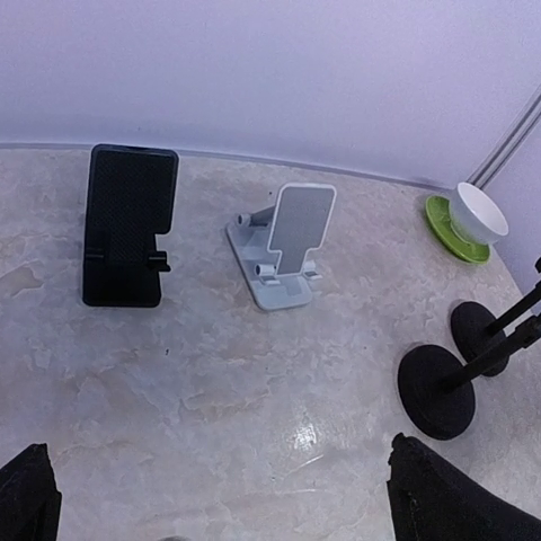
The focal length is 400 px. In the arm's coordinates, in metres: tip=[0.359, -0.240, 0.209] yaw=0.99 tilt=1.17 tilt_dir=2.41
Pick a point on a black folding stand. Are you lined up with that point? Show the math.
Black folding stand: at (132, 180)
Spot straight below the gripper: (132, 515)
Offset right in the picture ≈ -0.036 m
Offset up in the picture ≈ 0.220 m
Picture right, in the arm's axes = (cos(yaw), sin(yaw)) = (cos(0.99), sin(0.99)) = (0.549, 0.836)
Picture up, in the arm's axes = (-sin(yaw), cos(yaw)) = (-0.836, 0.549)
Move = offset right * picture right + offset up * picture up = -0.036 * (0.549, 0.836) + 0.220 * (-0.836, 0.549) = (-0.204, 0.091) m
Target = tip + move = (0.359, -0.240) + (-0.204, 0.091) = (0.155, -0.149) m
Distance to move = sqrt((-0.204)^2 + 0.091^2) = 0.223 m
Lined up (within 0.02 m)? 0.223 >= 0.02, so no
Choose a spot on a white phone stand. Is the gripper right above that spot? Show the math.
White phone stand: at (273, 239)
Spot straight below the gripper: (132, 515)
Offset right in the picture ≈ 0.097 m
Offset up in the picture ≈ 0.226 m
Picture right, in the arm's axes = (cos(yaw), sin(yaw)) = (cos(0.99), sin(0.99)) = (0.549, 0.836)
Picture up, in the arm's axes = (-sin(yaw), cos(yaw)) = (-0.836, 0.549)
Move = offset right * picture right + offset up * picture up = 0.097 * (0.549, 0.836) + 0.226 * (-0.836, 0.549) = (-0.136, 0.205) m
Target = tip + move = (0.359, -0.240) + (-0.136, 0.205) = (0.223, -0.035) m
Distance to move = sqrt((-0.136)^2 + 0.205^2) = 0.246 m
Lined up (within 0.02 m)? 0.246 >= 0.02, so no
